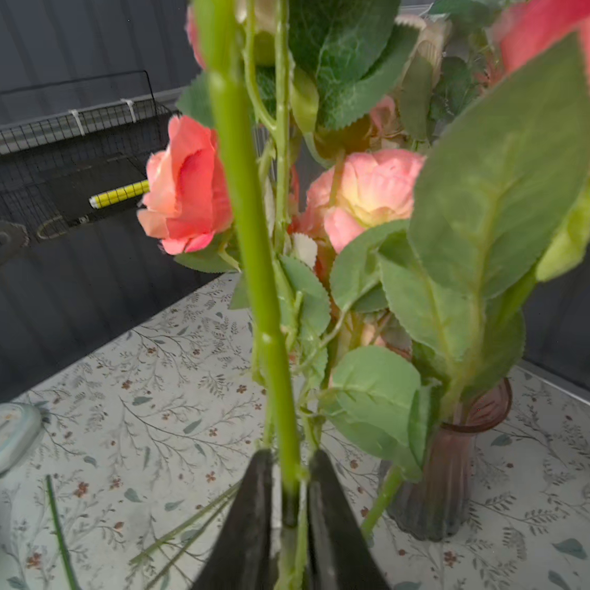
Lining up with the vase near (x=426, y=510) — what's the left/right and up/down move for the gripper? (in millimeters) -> right: 144, down: 290
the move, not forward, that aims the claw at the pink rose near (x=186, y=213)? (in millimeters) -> left: 53, up: 29
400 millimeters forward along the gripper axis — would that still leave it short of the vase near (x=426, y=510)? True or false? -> False.
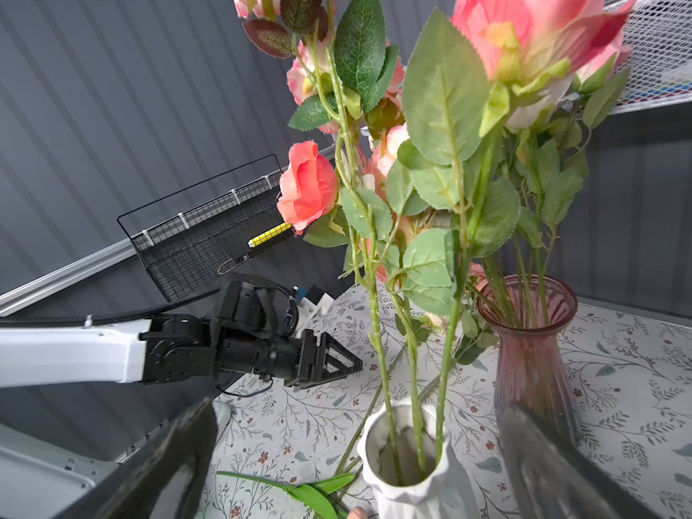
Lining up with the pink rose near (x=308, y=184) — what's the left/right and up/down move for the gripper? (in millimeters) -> left: 40, up: 22
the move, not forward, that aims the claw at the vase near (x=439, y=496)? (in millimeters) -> right: 57, down: 143
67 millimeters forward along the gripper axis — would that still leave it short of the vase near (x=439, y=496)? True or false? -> False.
